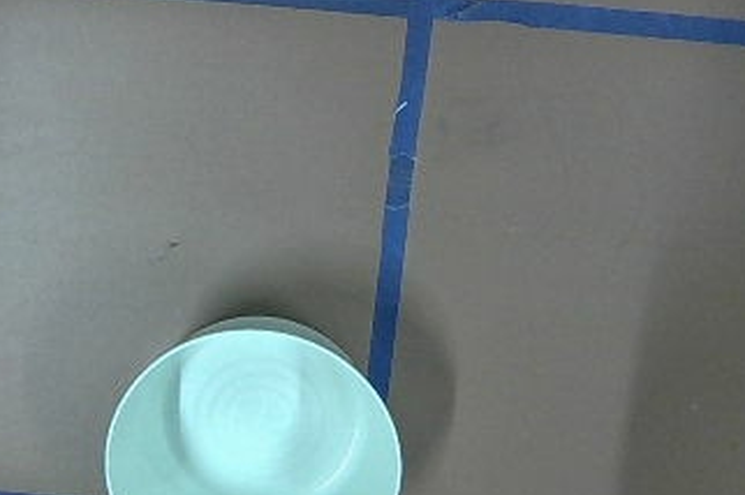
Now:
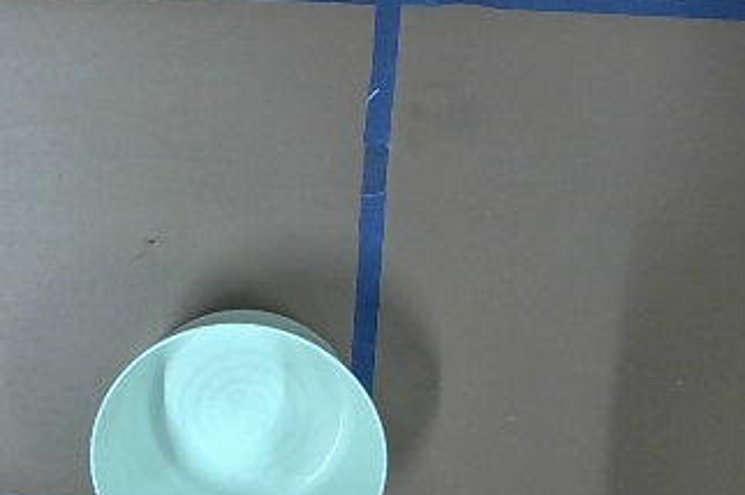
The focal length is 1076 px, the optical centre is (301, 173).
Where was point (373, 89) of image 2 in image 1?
[401, 101]
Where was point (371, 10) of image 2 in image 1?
[402, 23]
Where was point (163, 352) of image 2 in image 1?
[180, 356]
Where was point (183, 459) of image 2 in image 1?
[196, 463]
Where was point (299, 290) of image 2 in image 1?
[319, 299]
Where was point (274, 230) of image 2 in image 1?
[296, 238]
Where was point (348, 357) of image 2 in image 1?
[364, 368]
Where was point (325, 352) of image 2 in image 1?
[342, 361]
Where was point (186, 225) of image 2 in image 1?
[208, 230]
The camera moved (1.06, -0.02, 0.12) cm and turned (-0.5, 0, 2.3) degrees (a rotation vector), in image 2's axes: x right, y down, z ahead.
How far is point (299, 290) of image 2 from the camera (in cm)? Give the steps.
Match in image 1: (319, 299)
Lens distortion: small
Without the rotation = (319, 299) rotated by (0.5, 0, -2.3) degrees = (324, 289)
Disparity in x = 324 - 299 = 25 px
Pixels from centre = 324 - 301 = 23 px
Depth = (focal length * move right - pixels from centre * move ahead) / disparity = (1076 * 1.06 - 23 * 0.12) / 25 = (1140.56 - 2.76) / 25 = 1137.8 / 25 = 45.5 cm
